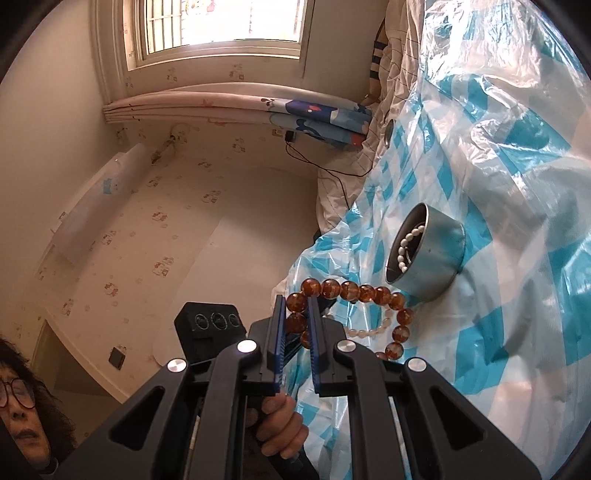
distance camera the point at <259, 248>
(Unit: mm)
Roughly 1141 millimetres
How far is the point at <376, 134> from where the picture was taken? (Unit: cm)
Roughly 76.9 centimetres
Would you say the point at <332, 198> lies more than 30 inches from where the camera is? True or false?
True
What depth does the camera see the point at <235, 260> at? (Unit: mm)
Roughly 1086 millimetres
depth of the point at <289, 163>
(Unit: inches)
Roughly 55.1 inches
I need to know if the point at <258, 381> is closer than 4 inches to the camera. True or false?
True
